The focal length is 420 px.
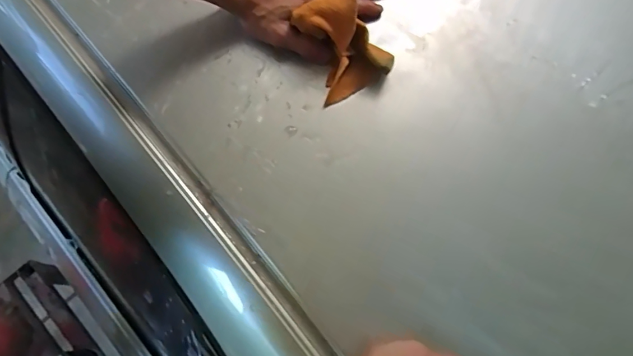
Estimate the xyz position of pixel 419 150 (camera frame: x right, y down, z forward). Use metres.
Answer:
(0.111, -0.030, 0.463)

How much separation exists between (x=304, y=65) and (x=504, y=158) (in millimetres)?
240

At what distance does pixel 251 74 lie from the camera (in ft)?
1.557

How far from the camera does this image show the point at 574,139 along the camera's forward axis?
46.4 centimetres

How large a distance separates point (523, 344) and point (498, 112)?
0.239 metres

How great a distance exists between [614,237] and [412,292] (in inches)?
8.87

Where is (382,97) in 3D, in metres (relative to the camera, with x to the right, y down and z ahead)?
(0.073, -0.090, 0.474)

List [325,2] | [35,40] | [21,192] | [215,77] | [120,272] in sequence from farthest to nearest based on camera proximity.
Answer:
[21,192]
[120,272]
[35,40]
[215,77]
[325,2]

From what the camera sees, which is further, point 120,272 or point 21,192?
point 21,192

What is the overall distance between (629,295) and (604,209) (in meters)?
0.090

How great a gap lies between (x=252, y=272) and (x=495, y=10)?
1.368 feet

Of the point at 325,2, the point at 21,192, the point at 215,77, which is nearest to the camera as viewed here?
the point at 325,2

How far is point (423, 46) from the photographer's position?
0.488 meters

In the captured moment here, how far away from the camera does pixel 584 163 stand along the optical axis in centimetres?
46.1

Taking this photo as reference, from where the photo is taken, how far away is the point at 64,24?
493mm

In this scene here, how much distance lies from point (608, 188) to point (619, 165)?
3.2 centimetres

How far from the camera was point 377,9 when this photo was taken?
49.1 centimetres

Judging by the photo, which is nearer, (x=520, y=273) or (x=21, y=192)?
(x=520, y=273)

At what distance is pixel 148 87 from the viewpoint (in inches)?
18.30

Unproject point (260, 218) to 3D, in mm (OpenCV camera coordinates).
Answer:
(-58, 42, 444)

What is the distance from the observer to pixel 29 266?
113.4 cm

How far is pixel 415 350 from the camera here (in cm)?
39.3
